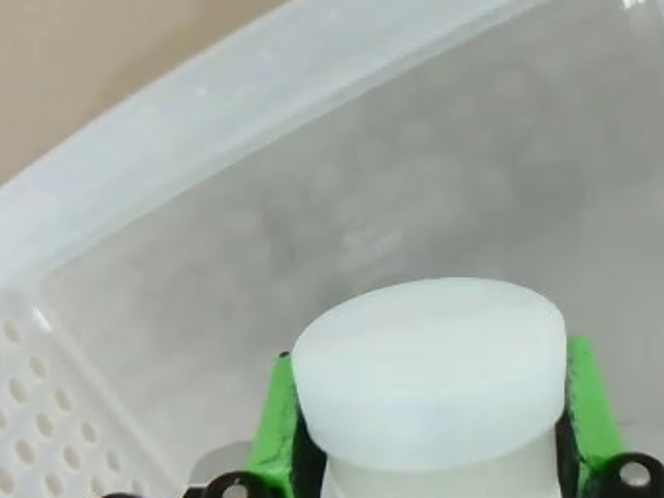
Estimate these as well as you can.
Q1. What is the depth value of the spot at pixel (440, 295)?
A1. roughly 140 mm

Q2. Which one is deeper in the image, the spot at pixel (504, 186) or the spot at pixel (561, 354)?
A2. the spot at pixel (504, 186)

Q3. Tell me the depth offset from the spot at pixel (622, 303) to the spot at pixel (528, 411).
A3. roughly -57 mm

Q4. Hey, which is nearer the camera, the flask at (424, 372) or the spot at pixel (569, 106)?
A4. the flask at (424, 372)

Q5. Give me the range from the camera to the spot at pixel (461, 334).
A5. roughly 127 mm

